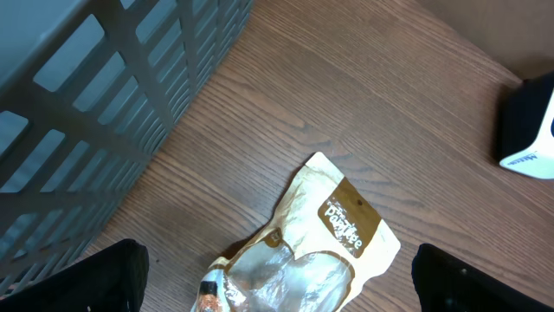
Moving the snack bag at column 325, row 245 horizontally to reach the grey basket at column 106, row 70: right or left? Left.
What depth direction, closer to the camera or farther from it, takes the grey basket at column 106, row 70 to the snack bag at column 325, row 245? Farther.
Which way does the grey basket at column 106, row 70 have to go in the picture to reach the snack bag at column 325, row 245? Up or down? Down.
